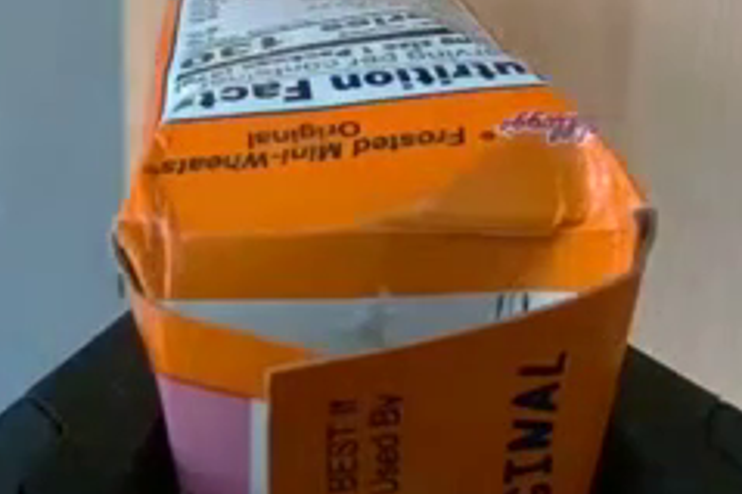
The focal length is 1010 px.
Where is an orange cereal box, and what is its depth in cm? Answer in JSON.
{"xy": [383, 225], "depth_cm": 6.1}
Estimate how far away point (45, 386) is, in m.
0.08
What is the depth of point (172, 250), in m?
0.06
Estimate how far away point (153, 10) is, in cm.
21.6
